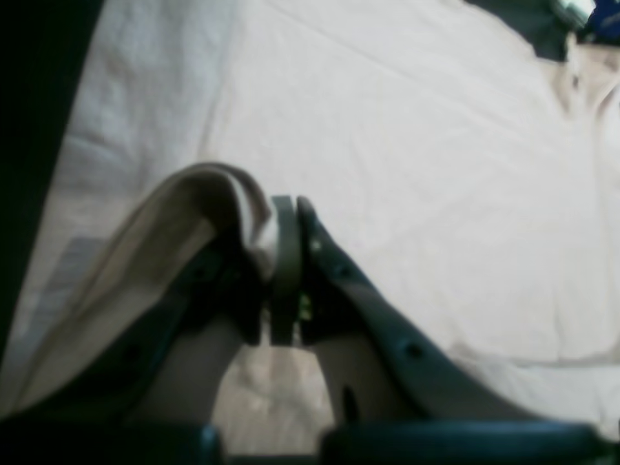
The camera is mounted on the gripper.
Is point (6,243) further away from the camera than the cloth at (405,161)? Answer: No
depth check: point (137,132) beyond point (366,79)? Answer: No
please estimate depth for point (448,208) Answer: The depth is 10.5 inches.
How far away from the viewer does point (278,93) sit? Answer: It's roughly 8.0 inches from the lens.
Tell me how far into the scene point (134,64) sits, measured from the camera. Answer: 6.3 inches, roughly.
